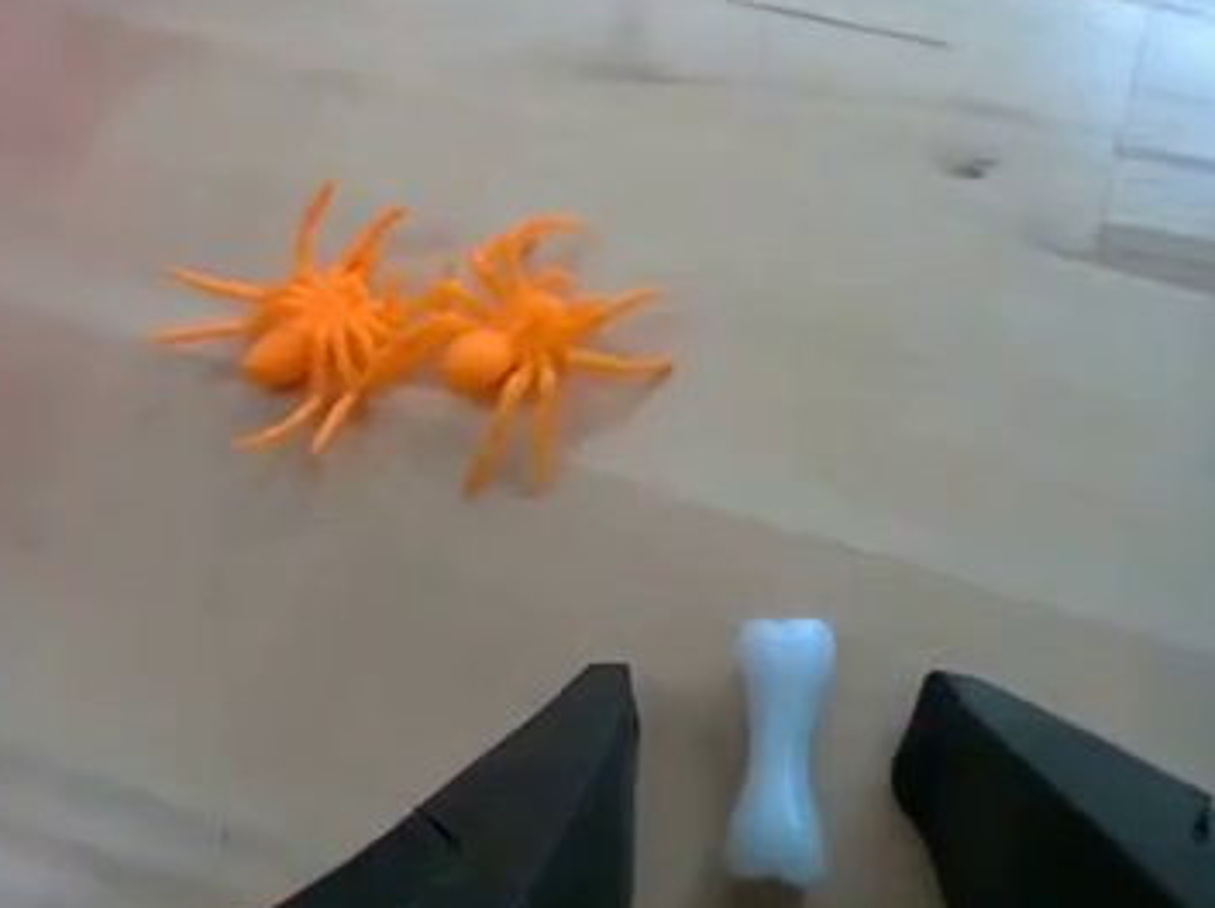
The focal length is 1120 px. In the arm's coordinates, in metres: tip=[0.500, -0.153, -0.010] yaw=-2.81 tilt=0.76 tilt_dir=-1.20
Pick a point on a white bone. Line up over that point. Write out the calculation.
White bone: pixel (776, 834)
Spot straight below the gripper: (800, 712)
Gap right in the image ~ -0.003 m
Gap up in the image ~ -0.013 m
Image right, in the arm's axes = (cos(yaw), sin(yaw)) = (cos(-2.81), sin(-2.81)) = (-0.946, -0.326)
Image up, in the arm's axes = (-sin(yaw), cos(yaw)) = (0.326, -0.946)
Move = gap right * image right + gap up * image up = -0.003 * (-0.946, -0.326) + (-0.013) * (0.326, -0.946) = (-0.001, 0.013) m
New position = tip + move = (0.500, -0.153) + (-0.001, 0.013) = (0.499, -0.140) m
Length of the move = sqrt((-0.001)**2 + 0.013**2) = 0.013 m
Lined up before the move (within 0.02 m)? 0.013 < 0.02, so yes
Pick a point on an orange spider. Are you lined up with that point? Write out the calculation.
Orange spider: pixel (314, 328)
Spot straight below the gripper: (800, 712)
Gap right in the image ~ -0.049 m
Gap up in the image ~ 0.039 m
Image right, in the arm's axes = (cos(yaw), sin(yaw)) = (cos(-2.81), sin(-2.81)) = (-0.946, -0.326)
Image up, in the arm's axes = (-sin(yaw), cos(yaw)) = (0.326, -0.946)
Move = gap right * image right + gap up * image up = -0.049 * (-0.946, -0.326) + 0.039 * (0.326, -0.946) = (0.059, -0.021) m
New position = tip + move = (0.500, -0.153) + (0.059, -0.021) = (0.559, -0.174) m
Length of the move = sqrt(0.059**2 + (-0.021)**2) = 0.063 m
Lined up (within 0.02 m)? 0.063 >= 0.02, so no
